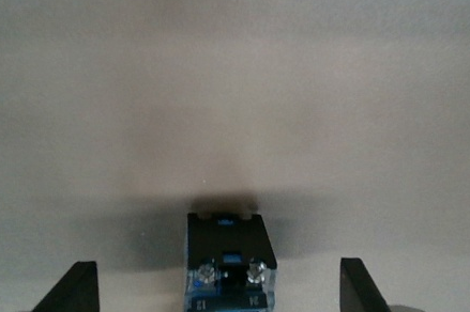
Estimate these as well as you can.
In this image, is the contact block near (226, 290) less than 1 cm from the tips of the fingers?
nope

